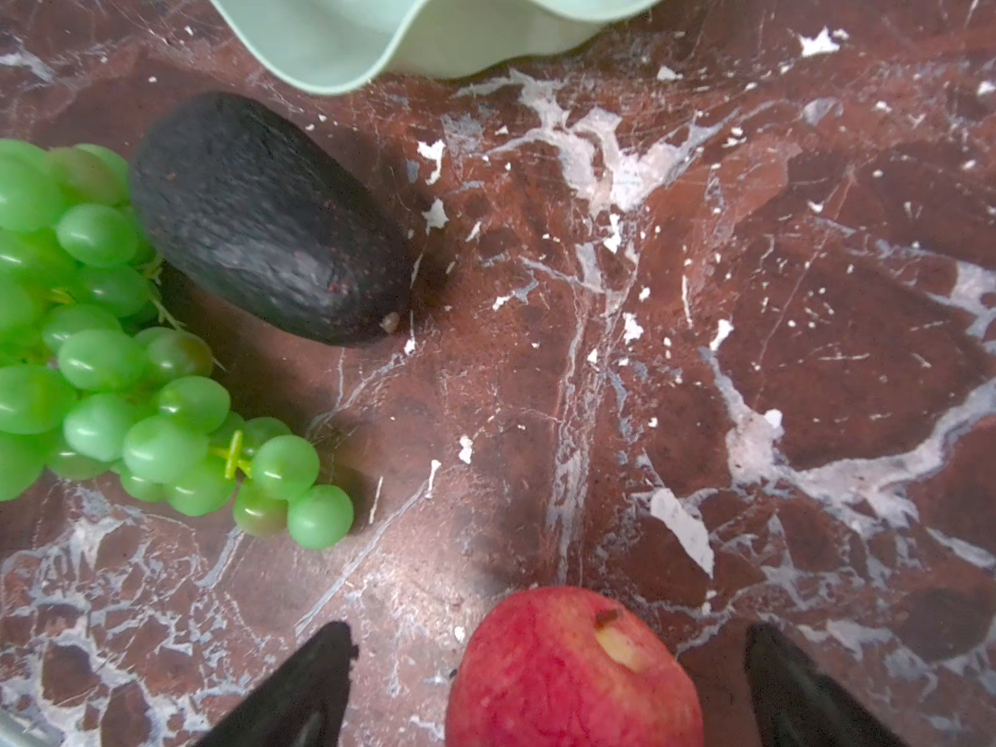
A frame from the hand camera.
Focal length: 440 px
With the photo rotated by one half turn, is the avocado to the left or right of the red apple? Right.
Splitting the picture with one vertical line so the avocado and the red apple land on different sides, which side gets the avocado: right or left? Left.
